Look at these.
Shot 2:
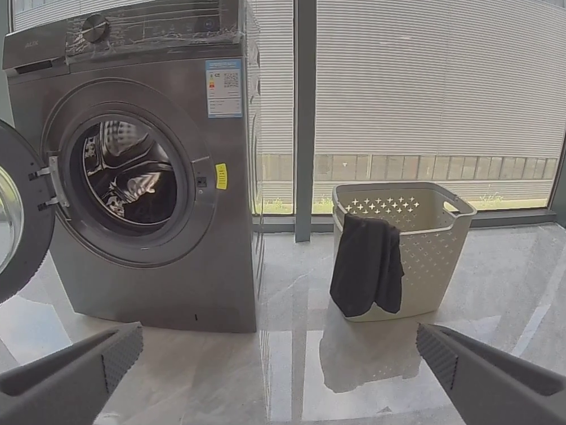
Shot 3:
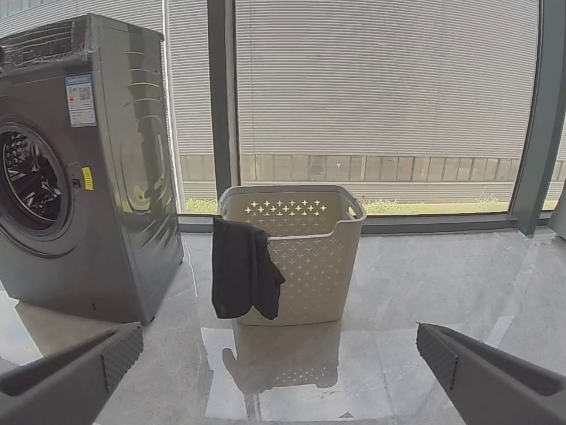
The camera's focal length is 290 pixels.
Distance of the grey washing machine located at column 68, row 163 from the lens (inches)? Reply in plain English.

The grey washing machine located at column 68, row 163 appears at a camera distance of 23.6 in.

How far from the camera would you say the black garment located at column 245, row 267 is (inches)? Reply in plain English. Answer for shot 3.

The scene depth at the black garment located at column 245, row 267 is 26.5 in.

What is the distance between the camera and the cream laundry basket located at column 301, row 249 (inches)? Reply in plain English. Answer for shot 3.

Looking through the camera, the cream laundry basket located at column 301, row 249 is about 27.5 in away.

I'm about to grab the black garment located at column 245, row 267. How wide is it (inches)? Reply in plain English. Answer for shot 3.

The span of the black garment located at column 245, row 267 from edge to edge is 6.4 in.

